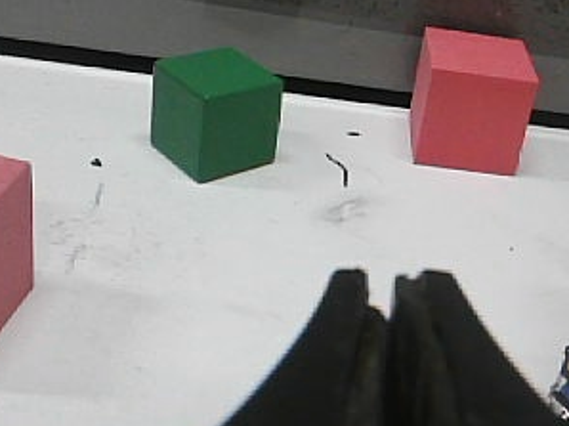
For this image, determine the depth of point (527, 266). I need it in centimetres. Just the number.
45.0
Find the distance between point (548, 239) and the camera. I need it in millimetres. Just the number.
471
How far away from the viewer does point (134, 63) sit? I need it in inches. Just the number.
23.1
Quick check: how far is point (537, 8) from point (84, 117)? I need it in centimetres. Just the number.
26.7
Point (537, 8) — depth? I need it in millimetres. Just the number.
537
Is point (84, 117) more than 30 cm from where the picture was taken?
Yes
